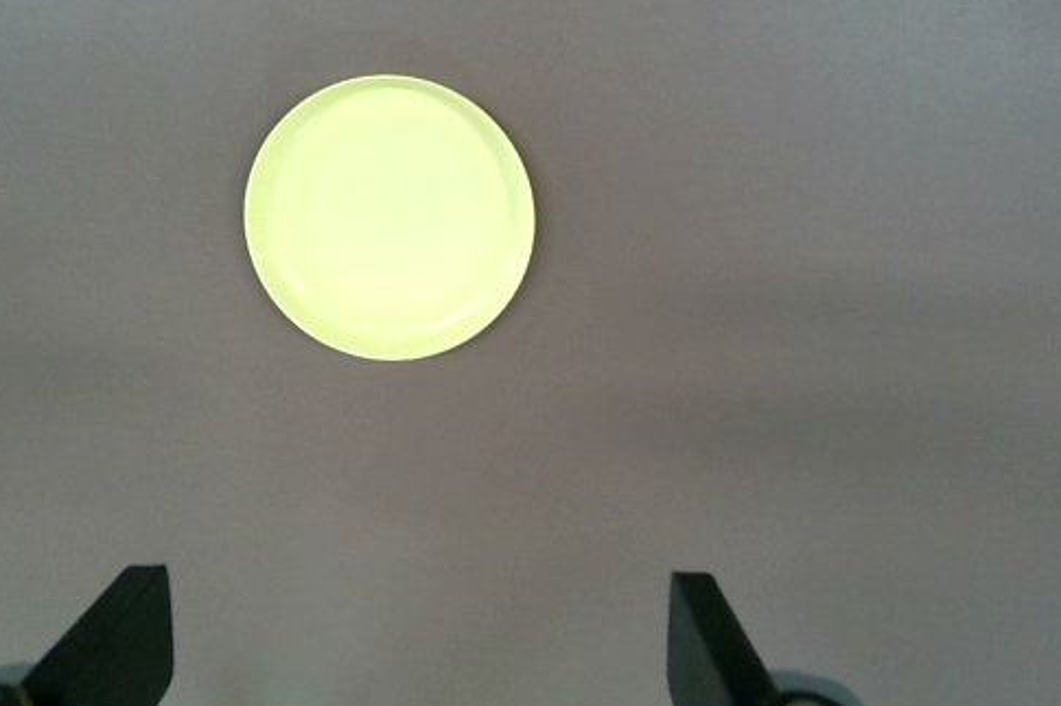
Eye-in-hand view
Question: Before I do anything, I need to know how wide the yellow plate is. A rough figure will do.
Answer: 186 millimetres.

